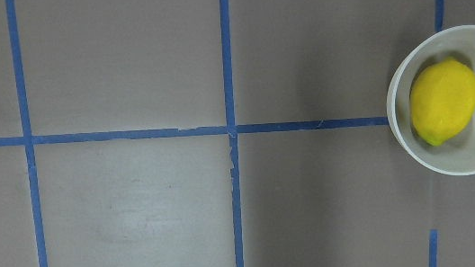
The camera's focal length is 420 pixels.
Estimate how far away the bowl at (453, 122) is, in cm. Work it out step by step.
True size ≈ 14.6 cm
Endpoints: (453, 27), (453, 174)
Apparent size = 174 − 27 = 147 px
Depth = focal length × true size / apparent size = 420 × 14.6 / 147 = 41.7 cm
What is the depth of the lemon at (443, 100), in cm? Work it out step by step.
True size ≈ 7.0 cm
Endpoints: (418, 75), (466, 123)
Apparent size = √((466 − 418)² + (123 − 75)²) = 68 px
Depth = focal length × true size / apparent size = 420 × 7.0 / 68 = 43.2 cm
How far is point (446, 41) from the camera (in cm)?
43.5
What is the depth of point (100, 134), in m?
0.48
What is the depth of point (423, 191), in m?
0.50
